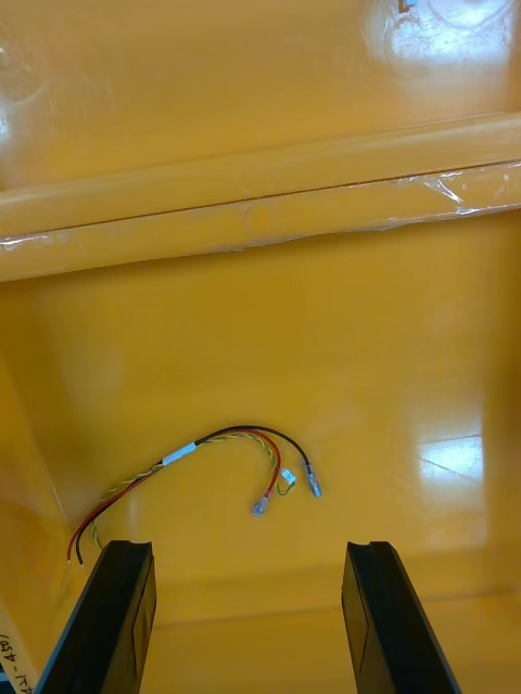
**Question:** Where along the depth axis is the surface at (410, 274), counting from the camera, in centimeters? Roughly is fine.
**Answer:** The camera is 22 centimeters from the surface at (410, 274).

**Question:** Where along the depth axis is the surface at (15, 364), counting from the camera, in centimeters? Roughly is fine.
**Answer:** The camera is 24 centimeters from the surface at (15, 364).

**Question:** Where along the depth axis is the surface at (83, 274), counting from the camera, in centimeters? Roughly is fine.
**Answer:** The camera is 22 centimeters from the surface at (83, 274).

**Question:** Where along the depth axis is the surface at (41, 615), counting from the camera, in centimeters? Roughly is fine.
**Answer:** The camera is 24 centimeters from the surface at (41, 615).

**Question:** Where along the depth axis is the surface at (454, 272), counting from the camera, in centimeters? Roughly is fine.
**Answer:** The camera is 22 centimeters from the surface at (454, 272).

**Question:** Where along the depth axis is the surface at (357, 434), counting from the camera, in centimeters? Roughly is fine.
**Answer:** The camera is 26 centimeters from the surface at (357, 434).

